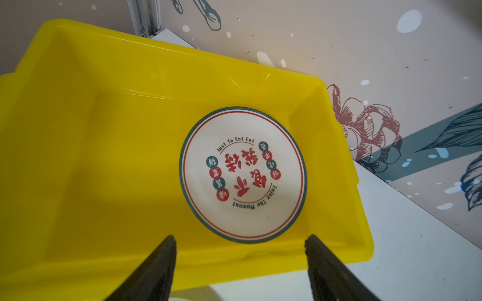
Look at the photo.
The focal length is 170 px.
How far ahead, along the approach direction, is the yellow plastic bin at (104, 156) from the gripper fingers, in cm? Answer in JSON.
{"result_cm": 13.2}

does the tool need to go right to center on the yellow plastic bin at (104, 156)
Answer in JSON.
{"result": false}

